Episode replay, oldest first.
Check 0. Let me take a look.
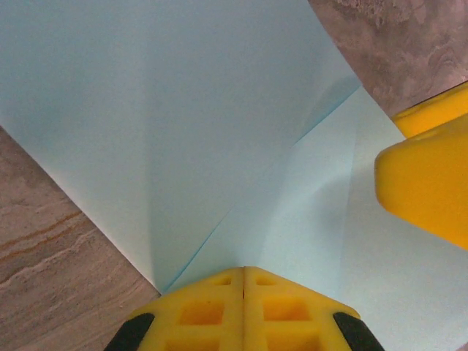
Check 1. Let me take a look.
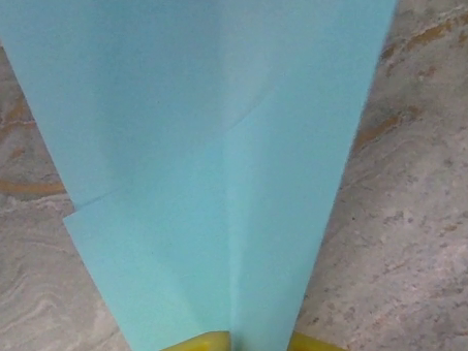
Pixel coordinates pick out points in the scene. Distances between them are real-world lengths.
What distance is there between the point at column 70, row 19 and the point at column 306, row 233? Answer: 3 inches
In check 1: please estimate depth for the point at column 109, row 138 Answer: 4 inches
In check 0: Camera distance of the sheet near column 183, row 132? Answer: 3 inches
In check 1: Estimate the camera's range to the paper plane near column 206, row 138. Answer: 4 inches
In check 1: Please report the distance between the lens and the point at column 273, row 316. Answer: 4 inches
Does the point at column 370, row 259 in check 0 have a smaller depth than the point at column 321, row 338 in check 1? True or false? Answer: false
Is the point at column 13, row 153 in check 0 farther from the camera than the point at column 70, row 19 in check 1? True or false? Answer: false
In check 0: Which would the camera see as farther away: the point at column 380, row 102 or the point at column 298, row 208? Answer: the point at column 380, row 102
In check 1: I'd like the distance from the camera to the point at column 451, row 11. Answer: 4 inches
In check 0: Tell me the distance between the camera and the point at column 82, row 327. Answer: 3 inches
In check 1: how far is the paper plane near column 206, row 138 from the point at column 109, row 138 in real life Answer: 1 inch
